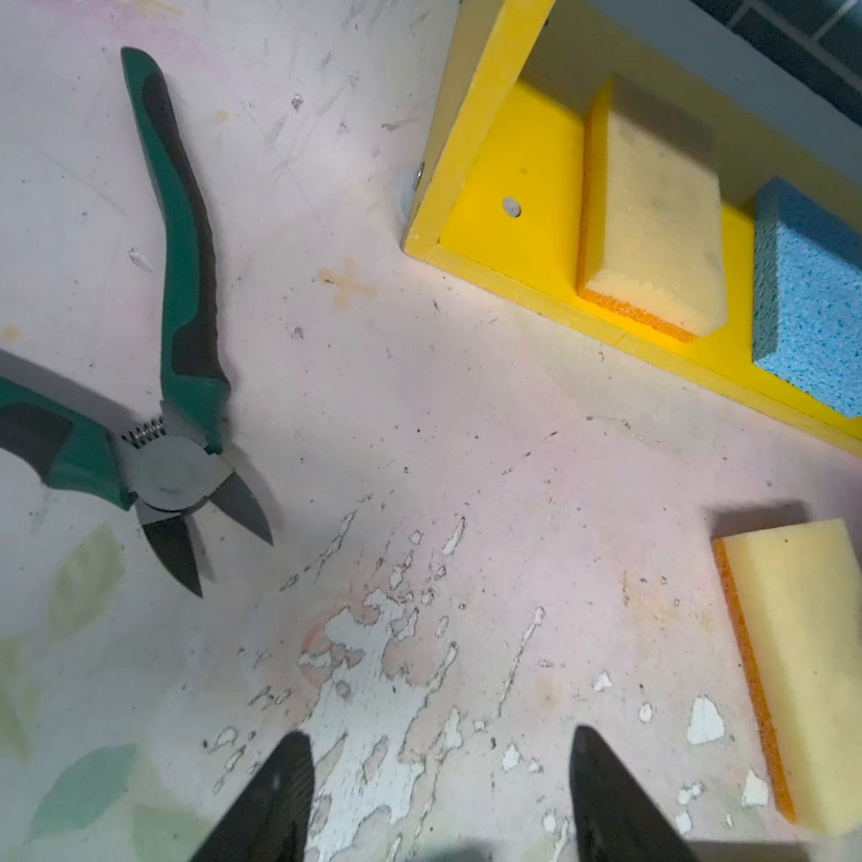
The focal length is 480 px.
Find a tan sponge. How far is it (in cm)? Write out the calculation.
Location: (653, 223)
Edges: (651, 327), (661, 99)
Size in pixels = √((661 - 651)² + (327 - 99)²) = 228 px
Actual size ≈ 11.4 cm
Depth = focal length × actual size / size in pixels = 480 × 11.4 / 228 = 24.0 cm
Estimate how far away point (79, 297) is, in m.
0.164
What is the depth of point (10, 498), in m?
0.144
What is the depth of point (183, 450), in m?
0.149
